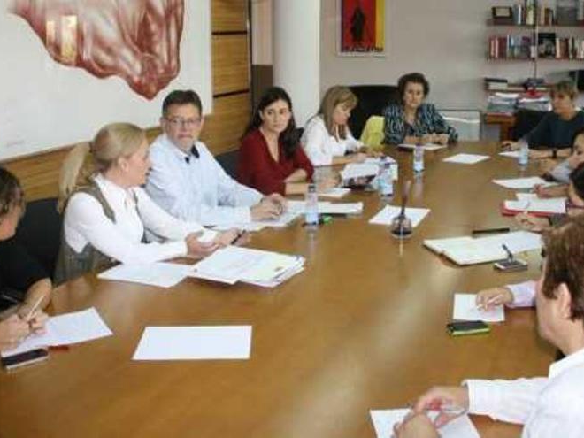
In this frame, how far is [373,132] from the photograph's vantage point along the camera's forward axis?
233 inches

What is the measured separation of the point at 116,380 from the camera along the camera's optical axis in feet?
6.04

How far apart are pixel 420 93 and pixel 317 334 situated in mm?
3962

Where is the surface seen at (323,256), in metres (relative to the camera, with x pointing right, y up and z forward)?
(0.12, -0.14, 2.88)

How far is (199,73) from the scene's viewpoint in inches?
223

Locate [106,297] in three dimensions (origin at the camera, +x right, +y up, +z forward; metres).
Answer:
(-0.57, -0.24, 2.42)

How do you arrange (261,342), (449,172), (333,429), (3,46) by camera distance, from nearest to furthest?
(333,429), (261,342), (3,46), (449,172)

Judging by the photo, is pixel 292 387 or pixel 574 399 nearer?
pixel 574 399

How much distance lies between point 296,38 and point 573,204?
447 cm

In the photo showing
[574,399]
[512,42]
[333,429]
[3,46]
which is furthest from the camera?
[512,42]

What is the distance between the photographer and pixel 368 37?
829cm

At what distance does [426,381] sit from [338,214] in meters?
1.73

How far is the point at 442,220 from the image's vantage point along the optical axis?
11.2ft

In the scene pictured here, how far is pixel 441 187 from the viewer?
4.18m

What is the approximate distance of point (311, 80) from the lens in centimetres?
669

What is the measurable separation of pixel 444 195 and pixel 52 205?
1905 mm

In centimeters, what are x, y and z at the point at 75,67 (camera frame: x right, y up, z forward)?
(-119, 84, 431)

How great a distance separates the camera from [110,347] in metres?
2.03

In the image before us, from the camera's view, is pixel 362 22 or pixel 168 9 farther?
pixel 362 22

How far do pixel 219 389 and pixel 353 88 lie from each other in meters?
5.89

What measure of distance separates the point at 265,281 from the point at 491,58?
6062 millimetres

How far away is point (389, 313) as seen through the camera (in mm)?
2288

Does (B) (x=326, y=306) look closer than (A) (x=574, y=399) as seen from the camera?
No
